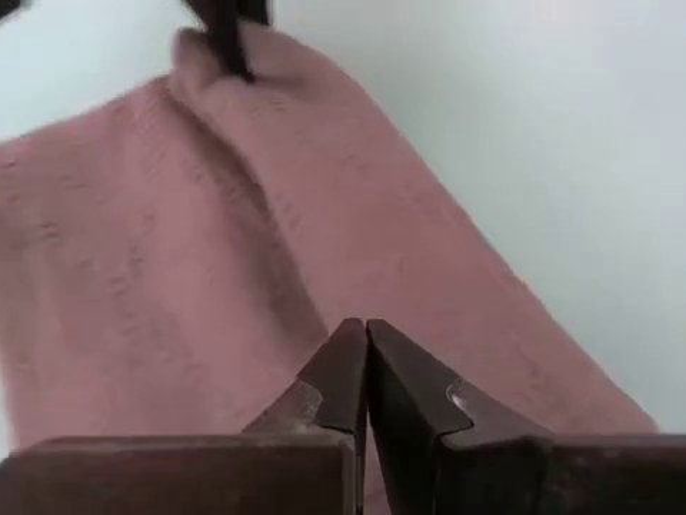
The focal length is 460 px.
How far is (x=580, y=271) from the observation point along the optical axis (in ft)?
0.607

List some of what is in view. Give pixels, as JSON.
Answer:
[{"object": "towel", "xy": [175, 272]}]

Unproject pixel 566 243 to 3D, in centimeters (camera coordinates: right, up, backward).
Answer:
(9.0, 0.6, -19.0)

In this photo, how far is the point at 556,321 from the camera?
0.583 ft

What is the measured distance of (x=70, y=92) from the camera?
26.0 centimetres

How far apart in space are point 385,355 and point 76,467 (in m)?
0.058

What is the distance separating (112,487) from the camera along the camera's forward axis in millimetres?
35

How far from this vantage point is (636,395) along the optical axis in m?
0.164

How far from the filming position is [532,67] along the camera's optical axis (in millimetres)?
230

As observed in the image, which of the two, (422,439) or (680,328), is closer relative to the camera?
(422,439)

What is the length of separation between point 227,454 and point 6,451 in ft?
0.664

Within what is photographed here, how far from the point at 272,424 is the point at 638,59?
250 mm

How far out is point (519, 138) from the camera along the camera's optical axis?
0.700 feet

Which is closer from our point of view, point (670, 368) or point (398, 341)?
point (398, 341)

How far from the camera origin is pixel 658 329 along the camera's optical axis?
0.566ft

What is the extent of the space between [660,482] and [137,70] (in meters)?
0.294

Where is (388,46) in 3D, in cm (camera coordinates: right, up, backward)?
(2.4, 11.1, -24.6)
